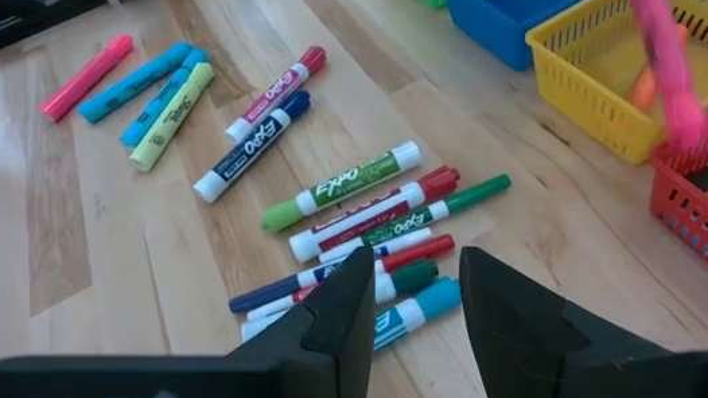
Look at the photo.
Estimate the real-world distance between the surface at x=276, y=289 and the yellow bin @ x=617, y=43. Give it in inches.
The distance from the surface at x=276, y=289 to the yellow bin @ x=617, y=43 is 12.5 inches.
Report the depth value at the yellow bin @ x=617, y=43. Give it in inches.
Along the camera's viewing axis, the yellow bin @ x=617, y=43 is 12.9 inches out.
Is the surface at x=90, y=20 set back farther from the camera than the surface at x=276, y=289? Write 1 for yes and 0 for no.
1
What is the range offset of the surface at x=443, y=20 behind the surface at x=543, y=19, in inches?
The distance from the camera to the surface at x=443, y=20 exceeds that to the surface at x=543, y=19 by 4.3 inches.
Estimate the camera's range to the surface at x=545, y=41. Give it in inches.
From the lens, the surface at x=545, y=41 is about 11.7 inches away.
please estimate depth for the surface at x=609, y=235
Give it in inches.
The range from the camera to the surface at x=609, y=235 is 10.3 inches.
